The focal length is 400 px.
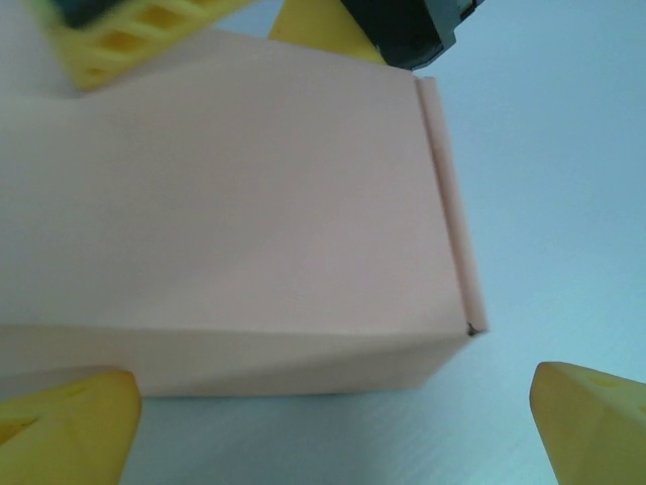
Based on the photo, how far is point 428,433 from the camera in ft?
0.434

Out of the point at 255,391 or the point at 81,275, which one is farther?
the point at 255,391

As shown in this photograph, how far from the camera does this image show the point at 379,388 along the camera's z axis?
13.1cm

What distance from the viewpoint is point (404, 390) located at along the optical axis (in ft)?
0.451

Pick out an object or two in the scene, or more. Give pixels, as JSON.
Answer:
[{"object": "box", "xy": [232, 212]}]

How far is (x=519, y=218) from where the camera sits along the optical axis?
19.5 centimetres

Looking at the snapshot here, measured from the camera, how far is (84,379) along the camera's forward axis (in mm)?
86

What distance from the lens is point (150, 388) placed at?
0.106 metres

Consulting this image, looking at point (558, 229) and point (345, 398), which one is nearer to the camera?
point (345, 398)

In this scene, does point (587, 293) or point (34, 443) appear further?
point (587, 293)

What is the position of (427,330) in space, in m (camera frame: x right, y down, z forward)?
(0.027, 0.022, 0.098)

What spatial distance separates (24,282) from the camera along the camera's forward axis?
7.5 cm

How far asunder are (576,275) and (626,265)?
3.8 centimetres

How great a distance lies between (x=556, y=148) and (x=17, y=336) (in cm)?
26.5

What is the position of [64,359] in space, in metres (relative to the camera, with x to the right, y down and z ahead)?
(-0.055, 0.025, 0.084)

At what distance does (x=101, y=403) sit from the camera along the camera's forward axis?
0.081 m

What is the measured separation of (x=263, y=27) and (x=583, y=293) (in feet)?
0.669

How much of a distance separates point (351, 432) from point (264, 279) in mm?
67
